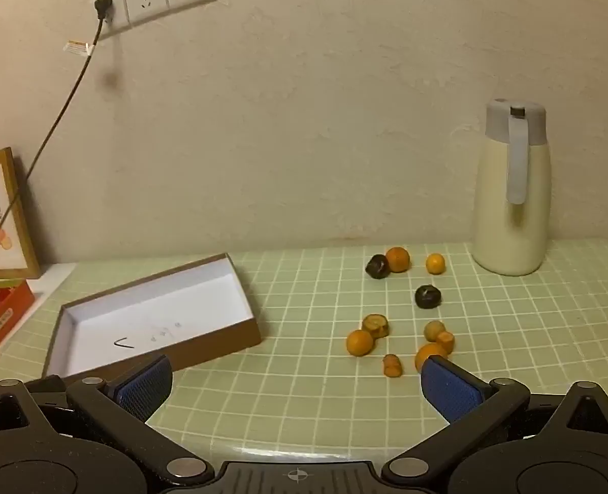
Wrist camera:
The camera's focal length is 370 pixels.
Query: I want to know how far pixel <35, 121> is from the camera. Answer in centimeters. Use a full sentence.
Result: The distance from the camera to pixel <35, 121> is 70.2 cm.
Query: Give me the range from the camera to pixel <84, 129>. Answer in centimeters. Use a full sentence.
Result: In camera coordinates, pixel <84, 129> has a depth of 70.0 cm.
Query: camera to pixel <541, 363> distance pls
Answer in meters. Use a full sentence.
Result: The depth of pixel <541, 363> is 0.399 m.
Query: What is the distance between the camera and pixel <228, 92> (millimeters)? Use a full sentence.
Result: Relative to the camera, pixel <228, 92> sits at a depth of 635 mm.
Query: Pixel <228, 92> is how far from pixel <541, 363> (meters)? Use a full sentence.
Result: Pixel <228, 92> lies at a distance from pixel <541, 363> of about 0.649 m.
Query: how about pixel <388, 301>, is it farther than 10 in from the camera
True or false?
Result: true
